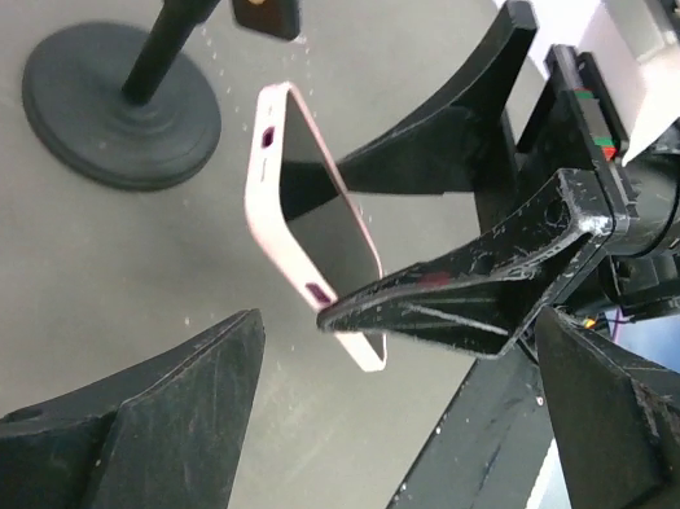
Prompt: How big is the gap between the gripper tips and the round-based stand @ (147, 147)? A rough figure will do.
Response: 24 centimeters

